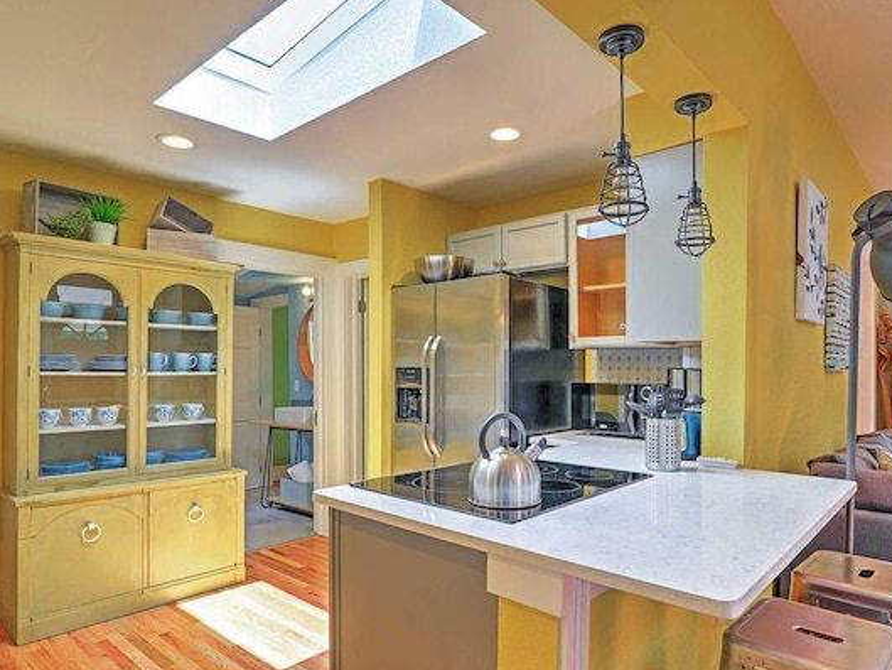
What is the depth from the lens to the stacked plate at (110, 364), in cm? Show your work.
Opposite edges: (89, 362), (127, 363)
True size parallel to the image plane ~ 20.2 cm
Size in pixels = sqrt((127 - 89)**2 + (363 - 362)**2) = 38 px
Focal length ~ 600 px
Distance from the camera = focal length * true size / size in pixels = 600 * 20.2 / 38 = 318.9 cm
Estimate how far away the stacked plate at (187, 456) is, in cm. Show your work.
Opposite edges: (164, 457), (210, 453)
True size parallel to the image plane ~ 26.9 cm
Size in pixels = sqrt((210 - 164)**2 + (457 - 453)**2) = 46 px
Distance from the camera = focal length * true size / size in pixels = 600 * 26.9 / 46 = 350.9 cm
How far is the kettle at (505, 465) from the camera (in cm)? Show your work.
Opposite edges: (507, 411), (507, 511)
True size parallel to the image plane ~ 23.7 cm
Size in pixels = 511 - 411 = 100 px
Distance from the camera = focal length * true size / size in pixels = 600 * 23.7 / 100 = 142.2 cm
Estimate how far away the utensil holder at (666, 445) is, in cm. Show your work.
Opposite edges: (663, 417), (663, 472)
True size parallel to the image plane ~ 17.8 cm
Size in pixels = 472 - 417 = 55 px
Distance from the camera = focal length * true size / size in pixels = 600 * 17.8 / 55 = 194.2 cm
